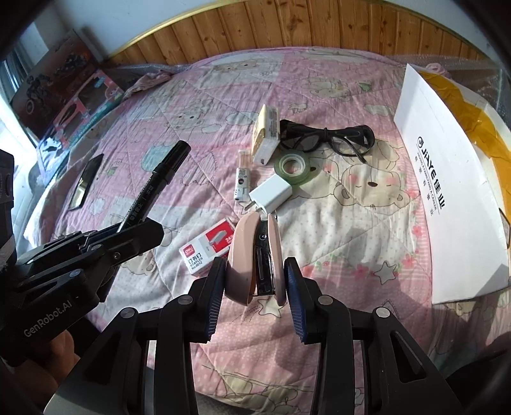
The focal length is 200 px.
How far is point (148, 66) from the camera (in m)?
0.546
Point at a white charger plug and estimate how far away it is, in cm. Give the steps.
Pixel: (271, 193)
Opposite edges: (257, 205), (285, 180)
Size in the image = sqrt((285 - 257)^2 + (205 - 180)^2) = 38 px
True size ≈ 4.5 cm
Distance = focal length * true size / size in the image = 200 * 4.5 / 38 = 23.7 cm
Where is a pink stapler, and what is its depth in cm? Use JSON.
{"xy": [255, 255], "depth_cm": 11.5}
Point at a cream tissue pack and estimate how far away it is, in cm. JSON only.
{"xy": [267, 134], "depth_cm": 22.5}
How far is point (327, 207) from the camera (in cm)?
21.8
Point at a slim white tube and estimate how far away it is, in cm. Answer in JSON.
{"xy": [242, 176], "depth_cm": 25.3}
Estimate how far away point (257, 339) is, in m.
0.167
